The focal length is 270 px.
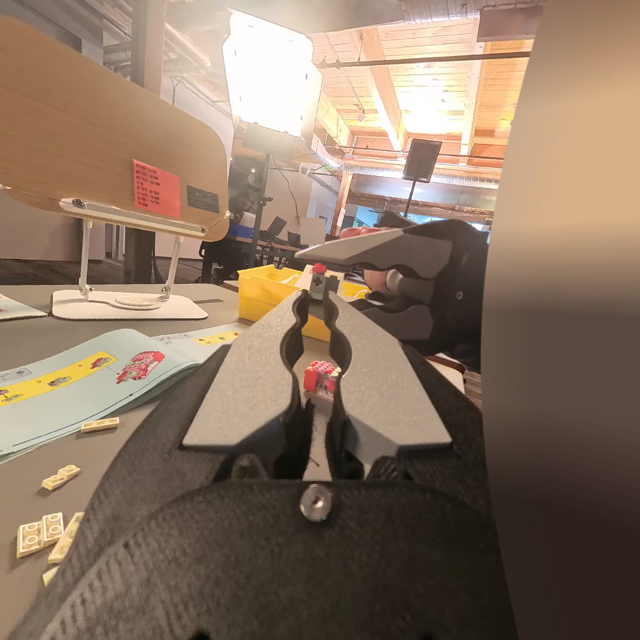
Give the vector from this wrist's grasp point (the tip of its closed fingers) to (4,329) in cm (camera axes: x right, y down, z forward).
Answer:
(-38.7, 2.6, 17.8)

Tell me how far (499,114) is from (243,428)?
5963 mm

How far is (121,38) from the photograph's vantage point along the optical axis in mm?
3081

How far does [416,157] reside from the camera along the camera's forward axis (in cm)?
229.9

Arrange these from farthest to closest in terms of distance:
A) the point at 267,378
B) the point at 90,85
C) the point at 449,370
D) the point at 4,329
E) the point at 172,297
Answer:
the point at 172,297
the point at 449,370
the point at 90,85
the point at 4,329
the point at 267,378

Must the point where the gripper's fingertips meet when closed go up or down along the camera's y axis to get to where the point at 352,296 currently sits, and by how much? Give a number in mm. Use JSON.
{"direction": "up", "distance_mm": 45}

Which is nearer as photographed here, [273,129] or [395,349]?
[395,349]

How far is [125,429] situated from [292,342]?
8.55 inches

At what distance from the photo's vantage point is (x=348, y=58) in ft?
12.251

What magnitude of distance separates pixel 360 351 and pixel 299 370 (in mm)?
330

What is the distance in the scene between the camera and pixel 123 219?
1.401ft

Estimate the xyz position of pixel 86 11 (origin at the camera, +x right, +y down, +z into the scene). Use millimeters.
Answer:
(-2394, -3167, 2753)

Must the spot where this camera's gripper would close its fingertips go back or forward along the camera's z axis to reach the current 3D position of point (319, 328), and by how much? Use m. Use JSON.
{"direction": "forward", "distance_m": 0.406}

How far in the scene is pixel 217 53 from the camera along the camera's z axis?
316.6 cm

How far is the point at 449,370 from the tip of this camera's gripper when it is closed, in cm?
50.9

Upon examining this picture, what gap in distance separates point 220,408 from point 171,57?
4.395 metres

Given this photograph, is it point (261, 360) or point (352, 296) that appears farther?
point (352, 296)

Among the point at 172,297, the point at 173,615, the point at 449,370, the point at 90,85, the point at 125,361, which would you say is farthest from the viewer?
the point at 172,297

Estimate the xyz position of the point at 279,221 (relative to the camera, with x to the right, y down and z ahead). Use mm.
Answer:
(-500, -1212, 3315)

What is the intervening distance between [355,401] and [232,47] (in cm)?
97.6

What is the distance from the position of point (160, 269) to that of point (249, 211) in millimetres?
1520

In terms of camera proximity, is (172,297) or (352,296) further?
(352,296)

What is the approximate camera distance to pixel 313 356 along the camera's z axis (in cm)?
47.3

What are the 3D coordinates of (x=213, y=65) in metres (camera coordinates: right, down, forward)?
(-1.322, -3.146, 3.324)

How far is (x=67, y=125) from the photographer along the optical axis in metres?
0.382

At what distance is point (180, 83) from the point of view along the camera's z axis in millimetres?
4291

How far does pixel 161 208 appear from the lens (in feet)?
1.596
